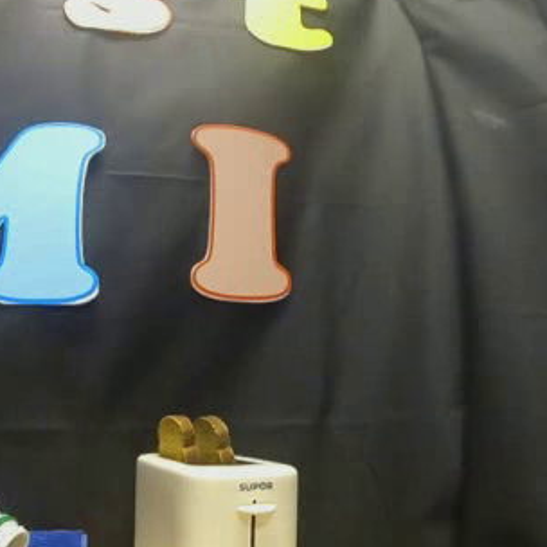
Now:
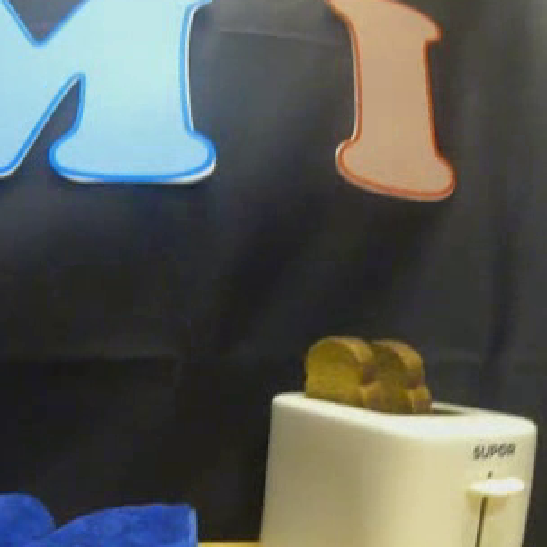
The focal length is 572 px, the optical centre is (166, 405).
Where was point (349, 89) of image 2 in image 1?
[206, 216]
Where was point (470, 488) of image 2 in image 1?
[238, 509]
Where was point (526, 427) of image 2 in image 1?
[289, 470]
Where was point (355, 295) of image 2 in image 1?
[212, 376]
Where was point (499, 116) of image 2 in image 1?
[335, 223]
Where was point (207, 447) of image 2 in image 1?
[95, 491]
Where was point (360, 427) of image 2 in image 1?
[174, 473]
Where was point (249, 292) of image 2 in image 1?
[123, 380]
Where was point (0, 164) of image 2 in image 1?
out of view
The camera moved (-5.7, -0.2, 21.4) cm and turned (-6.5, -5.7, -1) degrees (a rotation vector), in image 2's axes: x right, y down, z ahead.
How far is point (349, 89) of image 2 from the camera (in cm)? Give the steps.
Match in image 1: (206, 216)
Lens distortion: too large to triangulate
Estimated depth ~ 49.8 cm
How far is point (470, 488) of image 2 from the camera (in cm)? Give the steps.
Match in image 1: (238, 509)
Lens distortion: too large to triangulate
Estimated depth ~ 28.9 cm
